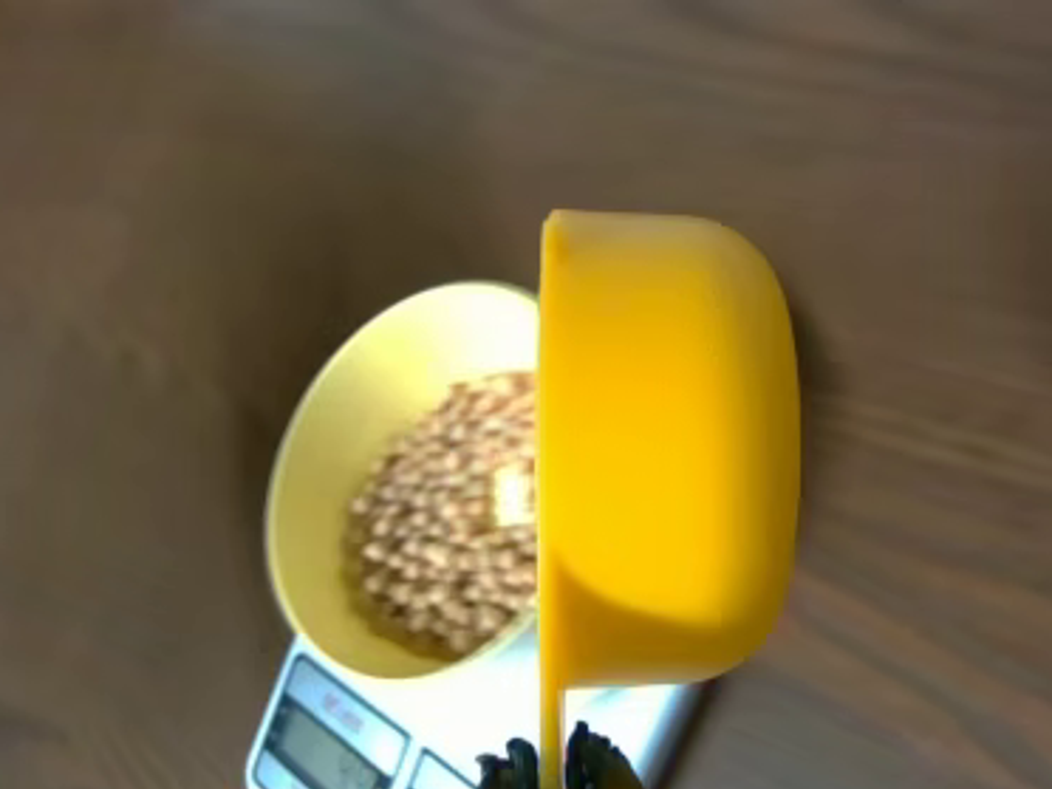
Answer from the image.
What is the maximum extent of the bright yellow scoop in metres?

0.054 m

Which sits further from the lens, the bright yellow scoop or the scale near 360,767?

The scale

